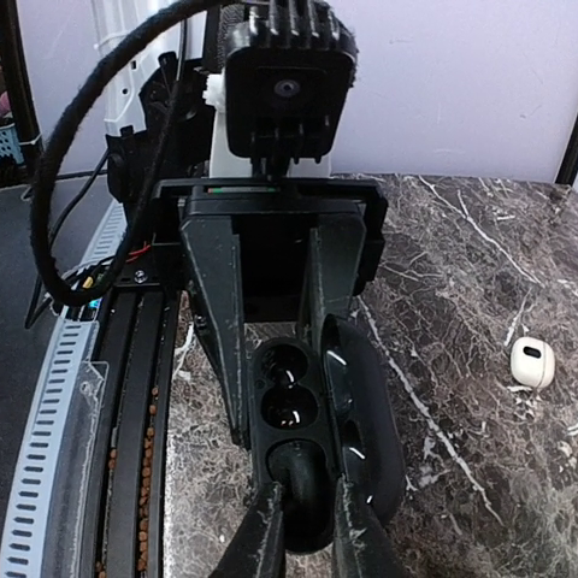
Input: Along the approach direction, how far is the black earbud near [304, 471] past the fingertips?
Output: Roughly 7 millimeters.
